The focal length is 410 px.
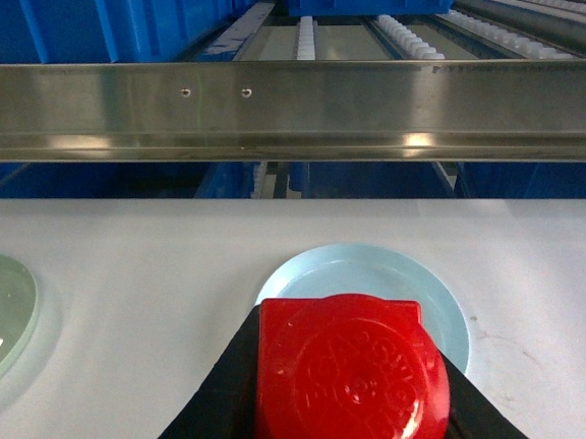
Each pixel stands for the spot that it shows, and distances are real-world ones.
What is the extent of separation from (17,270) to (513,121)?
50.7 cm

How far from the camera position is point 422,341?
0.220 ft

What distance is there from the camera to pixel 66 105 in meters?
0.390

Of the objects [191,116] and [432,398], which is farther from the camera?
[191,116]

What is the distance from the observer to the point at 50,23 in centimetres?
35.2

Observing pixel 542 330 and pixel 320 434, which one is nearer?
pixel 320 434

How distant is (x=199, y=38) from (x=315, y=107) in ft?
0.785

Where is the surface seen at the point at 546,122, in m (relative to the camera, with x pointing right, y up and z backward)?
(0.245, 0.094, -0.396)

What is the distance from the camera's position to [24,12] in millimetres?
344

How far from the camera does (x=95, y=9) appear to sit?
1.116 ft

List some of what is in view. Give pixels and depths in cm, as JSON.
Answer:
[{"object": "red block", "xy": [349, 377], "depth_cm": 6.3}, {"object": "light blue plate", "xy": [365, 271], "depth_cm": 41.2}]

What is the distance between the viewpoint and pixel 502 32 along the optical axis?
0.648 m

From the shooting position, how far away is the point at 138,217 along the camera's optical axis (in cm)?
48.8

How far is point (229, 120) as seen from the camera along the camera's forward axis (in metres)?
0.400

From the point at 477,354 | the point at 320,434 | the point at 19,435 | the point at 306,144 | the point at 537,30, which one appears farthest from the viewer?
the point at 537,30

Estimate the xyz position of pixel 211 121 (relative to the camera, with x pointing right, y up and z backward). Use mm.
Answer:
(-80, 96, -401)

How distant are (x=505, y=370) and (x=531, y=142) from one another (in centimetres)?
22.6

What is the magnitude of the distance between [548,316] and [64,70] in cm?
50.0
